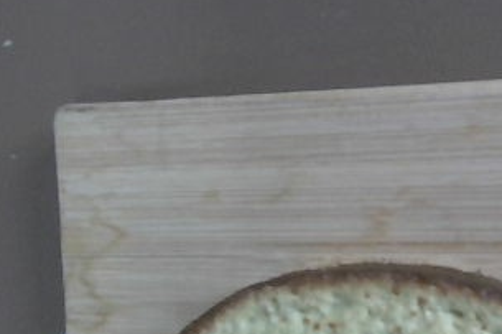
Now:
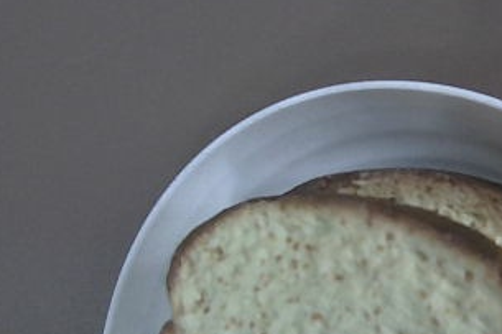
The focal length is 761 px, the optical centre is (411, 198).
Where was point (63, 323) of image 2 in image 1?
out of view
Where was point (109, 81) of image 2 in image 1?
out of view
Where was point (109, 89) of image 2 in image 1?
out of view
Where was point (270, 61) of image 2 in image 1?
out of view
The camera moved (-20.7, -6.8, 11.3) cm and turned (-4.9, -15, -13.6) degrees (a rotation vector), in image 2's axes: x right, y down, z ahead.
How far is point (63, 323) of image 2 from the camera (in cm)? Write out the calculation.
Same point in image 1: out of view, so can't triangulate
Depth ≈ 29.2 cm
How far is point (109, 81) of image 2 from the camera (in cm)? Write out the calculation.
Same point in image 1: out of view, so can't triangulate
Depth ≈ 27.5 cm
